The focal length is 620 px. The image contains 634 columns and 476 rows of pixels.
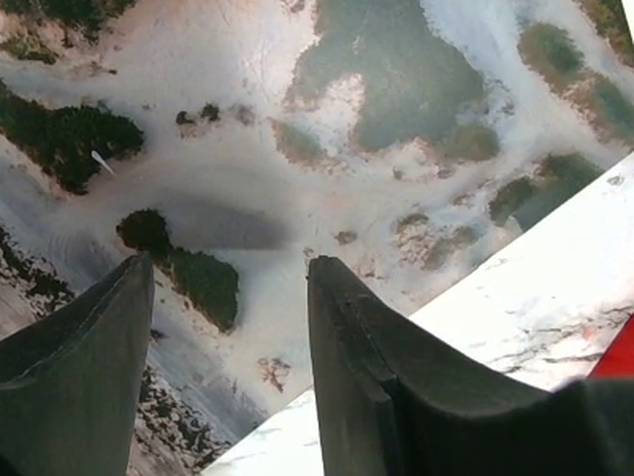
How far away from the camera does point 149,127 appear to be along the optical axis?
130mm

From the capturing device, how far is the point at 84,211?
0.136 metres

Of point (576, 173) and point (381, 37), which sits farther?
point (576, 173)

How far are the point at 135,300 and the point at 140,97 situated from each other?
43mm

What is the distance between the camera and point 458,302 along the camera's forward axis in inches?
8.25

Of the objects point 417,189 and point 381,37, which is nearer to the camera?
point 381,37

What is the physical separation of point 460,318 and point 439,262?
0.124ft

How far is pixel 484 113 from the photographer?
0.159m

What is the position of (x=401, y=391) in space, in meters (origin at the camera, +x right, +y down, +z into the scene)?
(0.009, 0.017, 0.072)

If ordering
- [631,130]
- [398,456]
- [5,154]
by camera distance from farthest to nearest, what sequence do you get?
[631,130], [5,154], [398,456]

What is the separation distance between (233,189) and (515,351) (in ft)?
0.466

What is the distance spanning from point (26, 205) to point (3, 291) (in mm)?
24

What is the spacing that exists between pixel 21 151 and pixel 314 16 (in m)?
0.068

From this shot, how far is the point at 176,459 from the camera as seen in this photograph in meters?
0.194

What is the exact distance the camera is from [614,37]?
0.159 m

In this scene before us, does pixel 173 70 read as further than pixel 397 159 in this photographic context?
No

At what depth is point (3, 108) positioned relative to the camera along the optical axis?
0.116 metres

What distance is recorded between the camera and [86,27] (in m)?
0.113

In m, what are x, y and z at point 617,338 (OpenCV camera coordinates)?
(0.115, 0.038, 0.252)

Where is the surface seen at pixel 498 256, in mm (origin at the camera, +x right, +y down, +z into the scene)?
(57, 5, 203)

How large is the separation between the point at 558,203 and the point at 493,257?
0.087ft

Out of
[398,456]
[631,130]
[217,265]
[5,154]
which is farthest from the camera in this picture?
[631,130]

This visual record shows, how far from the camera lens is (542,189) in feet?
0.596
